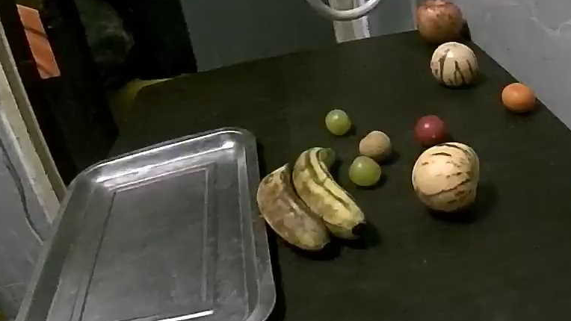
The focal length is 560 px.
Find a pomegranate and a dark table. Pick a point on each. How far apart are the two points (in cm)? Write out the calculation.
Pomegranate: pixel (439, 21), depth ~ 71.7 cm
Dark table: pixel (430, 308), depth ~ 35.4 cm
Offset across the image ~ 31.7 cm
Depth offset = 71.7 - 35.4 = 36.3 cm
Distance = sqrt(offset across the image**2 + depth offset**2) = sqrt(31.7**2 + 36.3**2) = 48.2 cm
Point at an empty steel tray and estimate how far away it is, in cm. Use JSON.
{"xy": [56, 278], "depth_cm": 42.7}
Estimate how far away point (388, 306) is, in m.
0.361
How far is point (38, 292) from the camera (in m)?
0.400
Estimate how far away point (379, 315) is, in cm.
35.5
